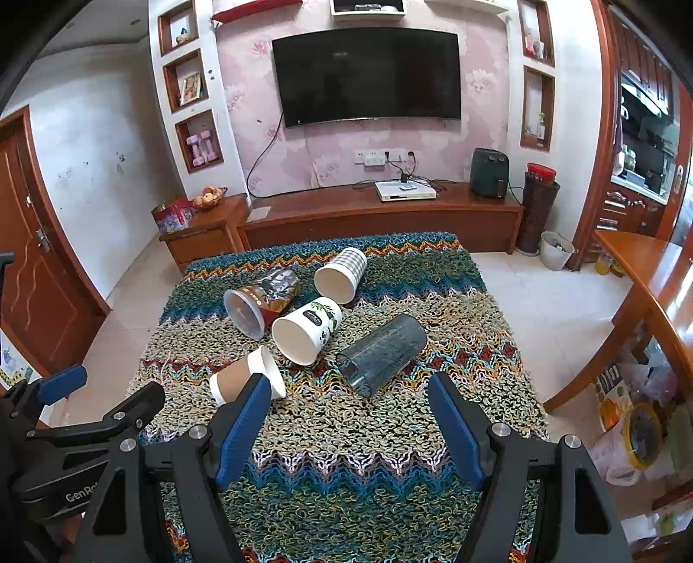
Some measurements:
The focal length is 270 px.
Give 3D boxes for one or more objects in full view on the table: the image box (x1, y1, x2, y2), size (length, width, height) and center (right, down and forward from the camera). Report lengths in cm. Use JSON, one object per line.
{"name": "dark glass cup", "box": [336, 314, 427, 398], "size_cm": [10.1, 7.5, 6.5], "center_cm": [4.2, 8.8, 32.2]}
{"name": "white paper cup", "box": [272, 297, 343, 366], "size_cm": [9.6, 6.2, 7.7], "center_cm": [-4.3, 7.0, 34.6]}

